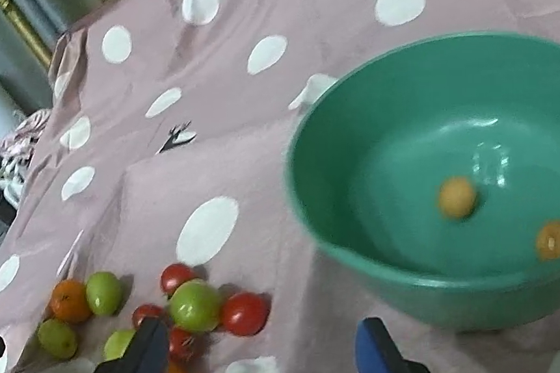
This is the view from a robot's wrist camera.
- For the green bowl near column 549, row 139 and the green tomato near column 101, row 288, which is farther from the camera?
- The green tomato.
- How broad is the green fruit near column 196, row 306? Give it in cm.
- Approximately 3.5 centimeters.
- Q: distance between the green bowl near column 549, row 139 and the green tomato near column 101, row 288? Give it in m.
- Approximately 0.387 meters.
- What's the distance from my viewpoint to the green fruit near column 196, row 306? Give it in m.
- Approximately 0.248 meters.
